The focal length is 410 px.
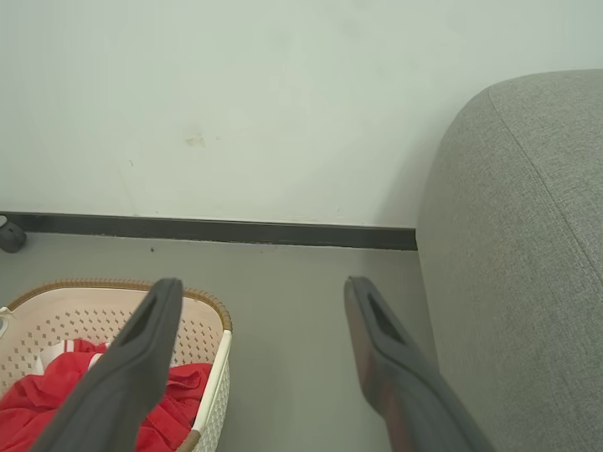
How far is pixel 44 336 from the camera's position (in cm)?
50.4

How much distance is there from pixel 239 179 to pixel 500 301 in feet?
1.61

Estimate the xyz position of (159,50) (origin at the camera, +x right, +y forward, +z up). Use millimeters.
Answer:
(-201, 596, 246)

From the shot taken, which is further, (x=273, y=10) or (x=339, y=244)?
(x=339, y=244)

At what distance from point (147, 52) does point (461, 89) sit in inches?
17.07

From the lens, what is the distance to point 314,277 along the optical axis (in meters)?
0.69

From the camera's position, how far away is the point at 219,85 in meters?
0.61

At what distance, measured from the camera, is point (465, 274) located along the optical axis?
37.7 cm

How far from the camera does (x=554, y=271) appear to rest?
0.26 m

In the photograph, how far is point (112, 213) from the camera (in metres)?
0.78

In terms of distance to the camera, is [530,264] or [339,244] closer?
[530,264]

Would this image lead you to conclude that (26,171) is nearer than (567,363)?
No

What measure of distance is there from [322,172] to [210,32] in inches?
9.99

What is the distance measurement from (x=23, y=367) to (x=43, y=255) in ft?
1.16

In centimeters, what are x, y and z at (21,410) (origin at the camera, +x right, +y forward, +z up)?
(-32.8, 42.9, -21.4)

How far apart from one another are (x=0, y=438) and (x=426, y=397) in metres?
0.53

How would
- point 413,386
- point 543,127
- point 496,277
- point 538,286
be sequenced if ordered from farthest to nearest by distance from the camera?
1. point 543,127
2. point 496,277
3. point 538,286
4. point 413,386

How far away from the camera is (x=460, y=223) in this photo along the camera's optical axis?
41.0 cm

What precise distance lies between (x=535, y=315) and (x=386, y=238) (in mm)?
464

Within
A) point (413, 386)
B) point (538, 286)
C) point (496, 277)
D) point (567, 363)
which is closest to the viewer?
point (413, 386)

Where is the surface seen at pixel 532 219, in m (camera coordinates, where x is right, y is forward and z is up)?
(0.165, 0.302, 0.004)

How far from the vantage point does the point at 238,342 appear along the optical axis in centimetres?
58.7

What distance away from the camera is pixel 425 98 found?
1.930 feet
